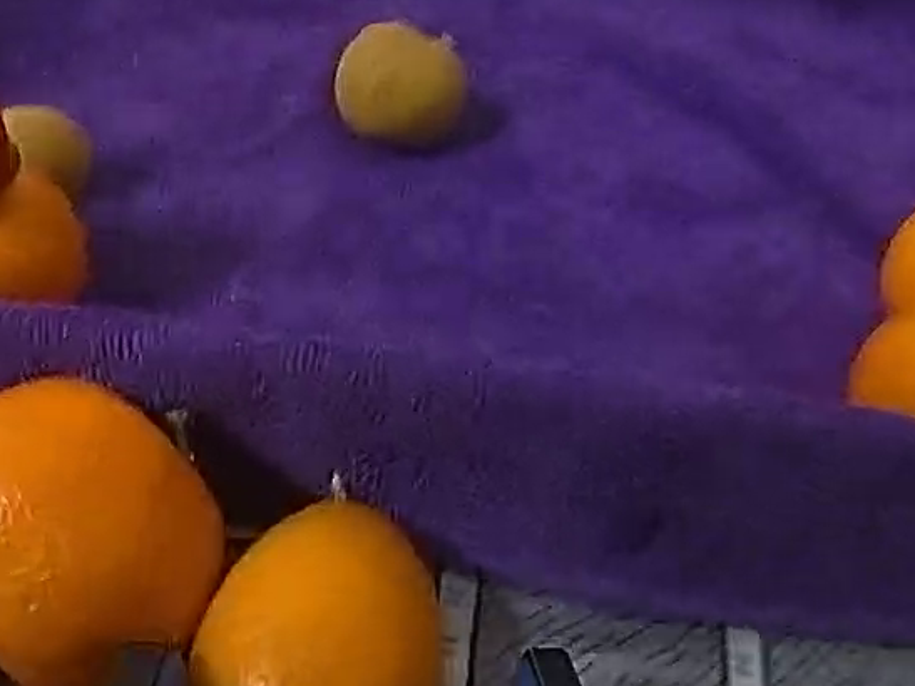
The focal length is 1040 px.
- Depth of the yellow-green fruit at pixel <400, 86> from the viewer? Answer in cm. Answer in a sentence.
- It's roughly 20.7 centimeters from the lens.
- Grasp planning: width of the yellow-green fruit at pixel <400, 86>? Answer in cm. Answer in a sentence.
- It's about 2.7 centimeters across.
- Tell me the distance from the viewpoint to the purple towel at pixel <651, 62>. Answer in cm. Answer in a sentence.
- That's 23.8 centimeters.
